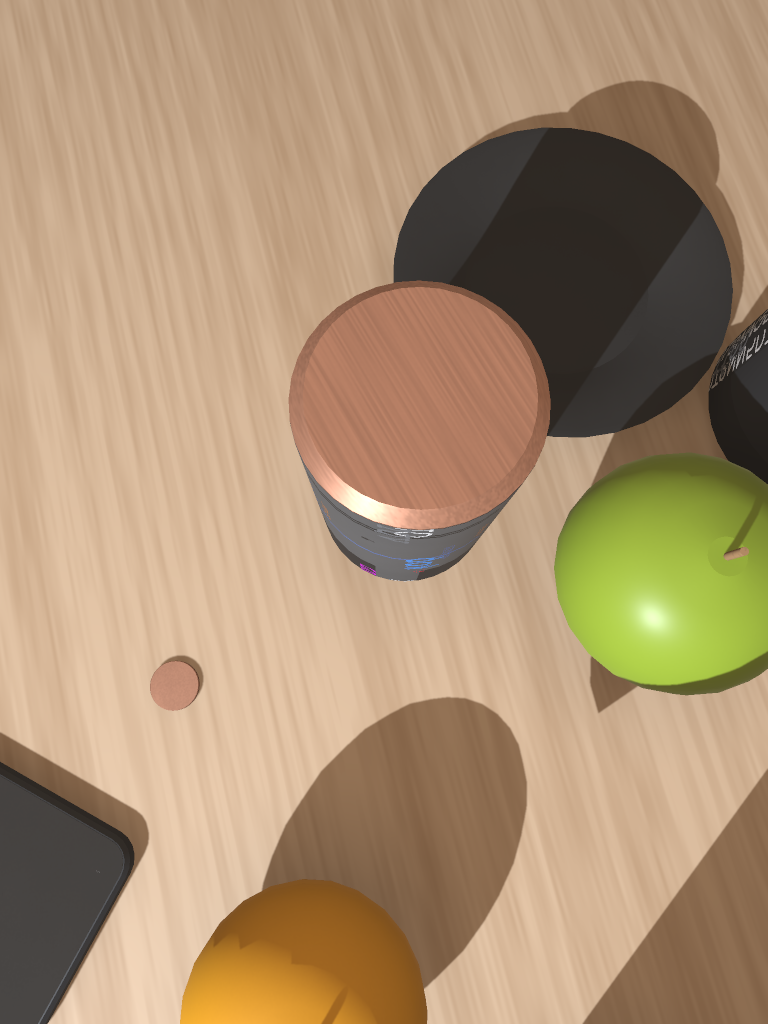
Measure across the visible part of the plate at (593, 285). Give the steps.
Physical span ≈ 14.0 cm
Edges: (461, 154), (694, 386)
Apparent span = √((694 − 461)² + (386 − 154)²) = 329 px
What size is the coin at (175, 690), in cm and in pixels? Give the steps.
Physical span ≈ 1.8 cm
Edges: (175, 661), (175, 710)
Apparent span = 710 − 661 = 49 px
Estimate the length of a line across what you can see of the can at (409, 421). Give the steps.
Physical span ≈ 6.4 cm
Edges: (307, 340), (508, 500)
Apparent span = √((508 − 307)² + (500 − 340)²) = 257 px
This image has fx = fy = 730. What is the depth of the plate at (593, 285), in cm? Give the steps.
Depth = focal length × physical span / apparent span = 730 × 14.0 / 329 = 31.1 cm
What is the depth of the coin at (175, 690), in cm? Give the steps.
Depth = focal length × physical span / apparent span = 730 × 1.8 / 49 = 26.8 cm
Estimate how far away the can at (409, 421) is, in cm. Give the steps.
Depth = focal length × physical span / apparent span = 730 × 6.4 / 257 = 18.2 cm
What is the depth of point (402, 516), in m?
0.175
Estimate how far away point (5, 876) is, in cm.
26.2
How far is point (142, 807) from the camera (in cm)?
27.5
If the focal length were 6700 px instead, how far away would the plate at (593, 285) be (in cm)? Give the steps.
Depth = focal length × physical span / apparent span = 6700 × 14.0 / 329 = 285.1 cm
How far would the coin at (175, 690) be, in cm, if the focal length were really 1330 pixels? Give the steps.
Depth = focal length × physical span / apparent span = 1330 × 1.8 / 49 = 48.9 cm
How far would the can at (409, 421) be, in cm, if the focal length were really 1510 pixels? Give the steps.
Depth = focal length × physical span / apparent span = 1510 × 6.4 / 257 = 37.6 cm
